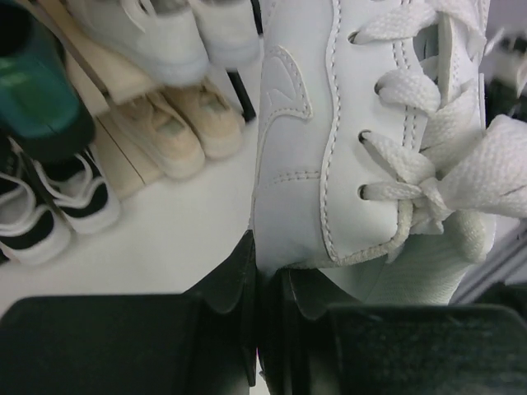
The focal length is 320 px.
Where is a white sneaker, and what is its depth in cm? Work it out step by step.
Pixel: (226, 20)
Opposite edges: (202, 36), (254, 25)
Size in the image = sqrt((254 - 202)^2 + (36 - 25)^2) = 53 px
Real size: about 6.5 cm
Distance = focal length * real size / size in the image = 320 * 6.5 / 53 = 39.2 cm
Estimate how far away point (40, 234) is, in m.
0.44
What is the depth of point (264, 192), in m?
0.11
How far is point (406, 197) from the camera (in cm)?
9.4
